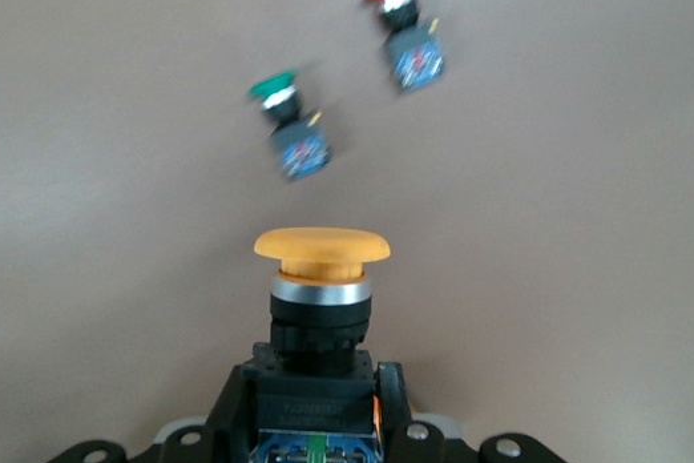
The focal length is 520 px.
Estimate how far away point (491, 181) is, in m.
0.425
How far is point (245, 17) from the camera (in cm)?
39.4
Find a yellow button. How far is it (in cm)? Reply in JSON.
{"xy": [330, 254], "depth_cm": 14.8}
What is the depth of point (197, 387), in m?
0.485
